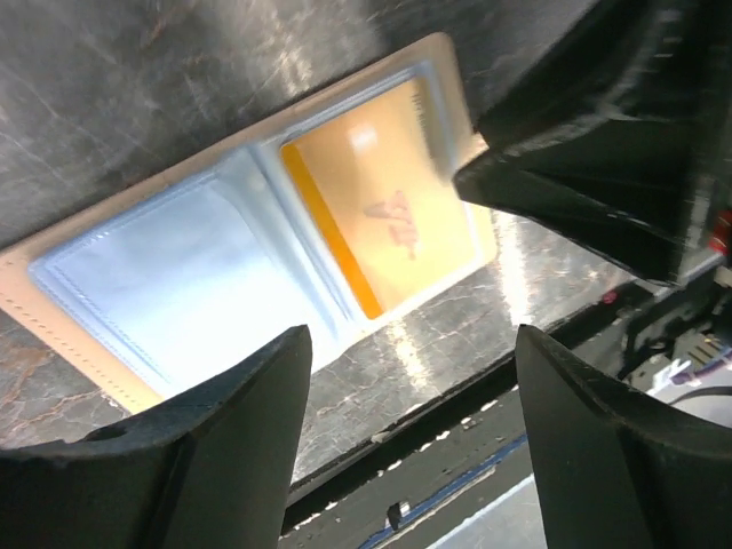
At what distance from the camera does the point at (442, 252) appear? (in millimeters) -> 211 mm.
what depth is the point at (499, 252) at
(in millimeters) -> 231 mm.
Between the point at (160, 133) and the point at (216, 321), which is at greater depth? -> The point at (216, 321).
I'd like the distance from the camera to the point at (534, 379). (in millimeters) -> 121 mm.
